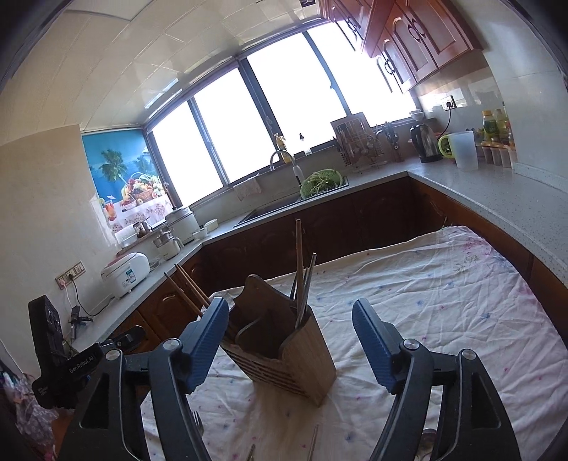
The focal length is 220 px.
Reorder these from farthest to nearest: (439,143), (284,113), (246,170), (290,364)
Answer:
(246,170)
(284,113)
(439,143)
(290,364)

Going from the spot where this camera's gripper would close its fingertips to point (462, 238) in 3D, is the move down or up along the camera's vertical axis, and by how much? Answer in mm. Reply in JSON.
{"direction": "up", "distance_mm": 47}

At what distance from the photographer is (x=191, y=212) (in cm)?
184.8

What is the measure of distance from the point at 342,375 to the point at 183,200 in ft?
8.215

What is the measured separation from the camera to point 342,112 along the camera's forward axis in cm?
161.2

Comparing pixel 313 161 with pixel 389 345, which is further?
pixel 313 161

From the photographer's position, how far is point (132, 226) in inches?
61.90

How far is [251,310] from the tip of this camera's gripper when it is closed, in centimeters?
20.1

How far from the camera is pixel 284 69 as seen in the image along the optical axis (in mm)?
1540

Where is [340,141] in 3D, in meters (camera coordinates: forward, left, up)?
(1.406, -0.367, 0.723)

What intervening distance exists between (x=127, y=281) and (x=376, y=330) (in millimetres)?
1459

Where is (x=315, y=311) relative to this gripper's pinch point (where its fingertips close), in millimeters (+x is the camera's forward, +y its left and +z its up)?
(319, -55, -109)

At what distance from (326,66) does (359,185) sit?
128.3 cm

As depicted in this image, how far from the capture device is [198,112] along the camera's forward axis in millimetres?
1845

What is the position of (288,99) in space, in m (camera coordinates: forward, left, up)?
(1.664, 0.001, 1.297)

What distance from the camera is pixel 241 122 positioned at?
1847 mm

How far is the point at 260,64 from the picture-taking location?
60.83 inches

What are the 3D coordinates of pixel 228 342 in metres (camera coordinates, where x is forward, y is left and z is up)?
(0.283, 0.087, -0.143)

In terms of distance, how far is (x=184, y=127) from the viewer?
1.938m

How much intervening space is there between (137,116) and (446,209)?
2.823 m

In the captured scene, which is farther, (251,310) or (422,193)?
(422,193)

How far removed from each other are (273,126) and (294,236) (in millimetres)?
1115

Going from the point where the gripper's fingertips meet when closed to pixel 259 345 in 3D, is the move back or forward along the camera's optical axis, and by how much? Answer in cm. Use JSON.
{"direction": "forward", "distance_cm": 12.9}

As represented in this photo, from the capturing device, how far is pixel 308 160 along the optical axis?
5.501 feet

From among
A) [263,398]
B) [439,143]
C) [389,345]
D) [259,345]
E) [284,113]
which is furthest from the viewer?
[284,113]

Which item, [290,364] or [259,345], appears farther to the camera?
[259,345]

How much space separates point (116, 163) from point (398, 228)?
246.6cm
